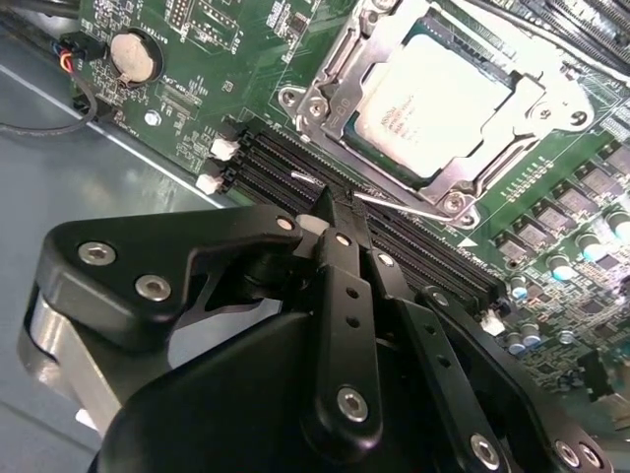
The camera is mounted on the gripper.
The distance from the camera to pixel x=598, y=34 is 12 cm.
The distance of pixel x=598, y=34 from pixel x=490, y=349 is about 11 cm.
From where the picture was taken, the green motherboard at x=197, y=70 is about 17 cm away.
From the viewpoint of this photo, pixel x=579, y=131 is 14 cm away.
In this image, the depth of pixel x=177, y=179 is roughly 19 cm.
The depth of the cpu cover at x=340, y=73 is 15 cm.
